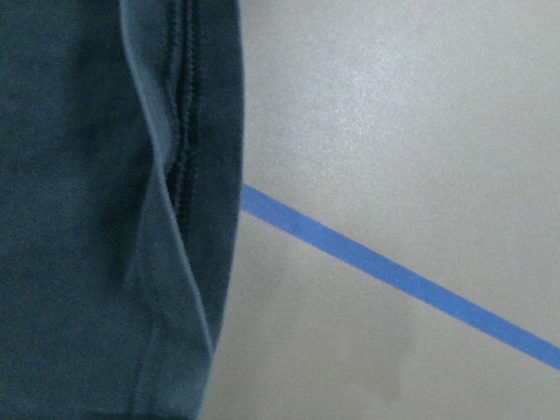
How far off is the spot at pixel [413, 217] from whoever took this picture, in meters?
approximately 0.185 m
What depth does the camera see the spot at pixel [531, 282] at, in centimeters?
approximately 20.1 cm
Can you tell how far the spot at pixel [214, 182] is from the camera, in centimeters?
approximately 16.3 cm
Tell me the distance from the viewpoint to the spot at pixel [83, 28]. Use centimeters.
approximately 15.1 cm
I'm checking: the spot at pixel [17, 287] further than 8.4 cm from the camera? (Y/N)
Y
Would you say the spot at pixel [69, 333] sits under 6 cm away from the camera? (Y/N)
N
